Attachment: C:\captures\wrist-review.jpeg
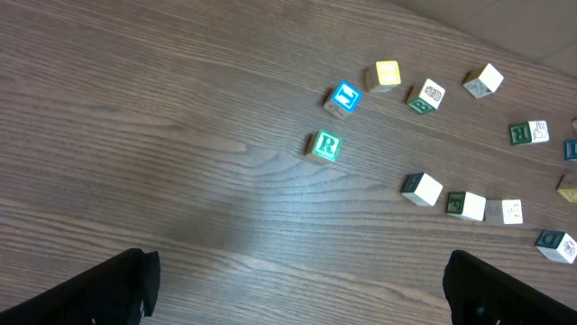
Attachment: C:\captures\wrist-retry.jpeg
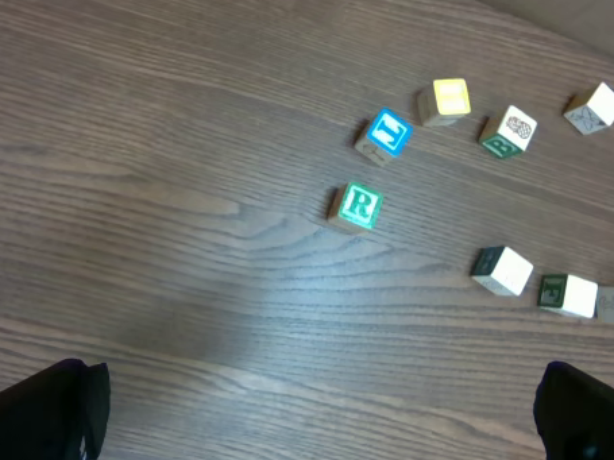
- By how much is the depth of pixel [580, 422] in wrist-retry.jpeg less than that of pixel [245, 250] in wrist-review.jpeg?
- 10 in
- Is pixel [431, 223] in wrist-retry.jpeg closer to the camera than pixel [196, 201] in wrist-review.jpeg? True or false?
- False
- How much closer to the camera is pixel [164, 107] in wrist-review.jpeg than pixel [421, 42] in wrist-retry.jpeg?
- 3 in
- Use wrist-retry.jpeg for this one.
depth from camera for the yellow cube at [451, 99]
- Around 14 in
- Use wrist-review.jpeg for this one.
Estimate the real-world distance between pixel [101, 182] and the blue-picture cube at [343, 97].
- Around 11 in
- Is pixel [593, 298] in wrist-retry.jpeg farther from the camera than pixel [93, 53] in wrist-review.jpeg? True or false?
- True
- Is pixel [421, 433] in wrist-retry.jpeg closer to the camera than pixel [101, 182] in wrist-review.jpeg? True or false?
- False
